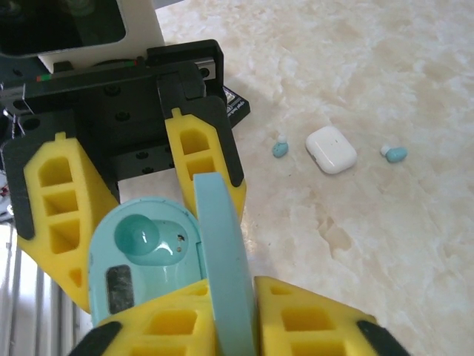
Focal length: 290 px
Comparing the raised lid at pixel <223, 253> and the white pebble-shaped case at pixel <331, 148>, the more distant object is the white pebble-shaped case.
